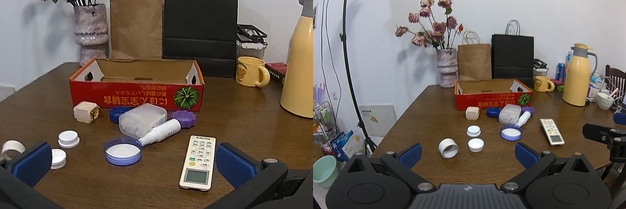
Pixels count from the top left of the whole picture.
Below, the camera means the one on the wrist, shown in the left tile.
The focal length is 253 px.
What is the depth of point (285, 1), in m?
0.816
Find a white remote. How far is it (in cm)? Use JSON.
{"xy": [198, 162], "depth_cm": 39.0}
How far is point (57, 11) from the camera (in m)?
1.041
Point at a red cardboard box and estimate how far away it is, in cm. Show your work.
Location: (136, 93)
Edge pixels: (69, 81), (205, 86)
Size in the image = sqrt((205 - 69)**2 + (86 - 81)**2) = 136 px
Actual size ~ 33.2 cm
Depth = focal length * actual size / size in the image = 253 * 33.2 / 136 = 61.8 cm
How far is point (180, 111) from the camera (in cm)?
56.2
